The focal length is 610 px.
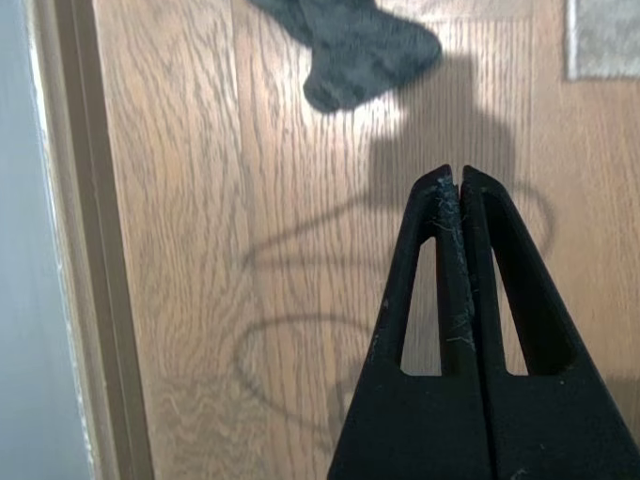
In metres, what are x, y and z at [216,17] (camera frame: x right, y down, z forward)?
(-0.086, -0.189, 0.530)

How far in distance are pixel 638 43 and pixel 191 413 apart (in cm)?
53.6

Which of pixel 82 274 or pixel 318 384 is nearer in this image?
pixel 82 274

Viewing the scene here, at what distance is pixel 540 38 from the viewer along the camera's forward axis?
0.498 metres

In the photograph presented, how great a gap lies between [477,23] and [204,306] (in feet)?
1.171

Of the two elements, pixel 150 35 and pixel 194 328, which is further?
pixel 194 328

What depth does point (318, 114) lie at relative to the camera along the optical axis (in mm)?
540

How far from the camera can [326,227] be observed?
565mm

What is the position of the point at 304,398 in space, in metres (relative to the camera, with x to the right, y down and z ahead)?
(-0.013, 0.155, 0.611)

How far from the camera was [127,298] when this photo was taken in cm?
59.8

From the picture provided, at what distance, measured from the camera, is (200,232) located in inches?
22.86

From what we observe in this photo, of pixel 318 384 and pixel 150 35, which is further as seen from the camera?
pixel 318 384

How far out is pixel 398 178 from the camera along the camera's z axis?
0.545 m

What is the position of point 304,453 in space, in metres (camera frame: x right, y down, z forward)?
(-0.014, 0.212, 0.626)

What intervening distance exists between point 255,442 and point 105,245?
24.1 cm

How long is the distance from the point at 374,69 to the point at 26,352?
0.340 m

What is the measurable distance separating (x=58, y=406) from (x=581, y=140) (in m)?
0.490

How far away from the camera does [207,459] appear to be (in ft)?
2.098

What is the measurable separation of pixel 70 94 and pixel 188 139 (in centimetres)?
9.8

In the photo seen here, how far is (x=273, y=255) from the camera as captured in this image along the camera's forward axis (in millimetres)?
578

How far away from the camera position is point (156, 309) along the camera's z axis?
0.605 meters
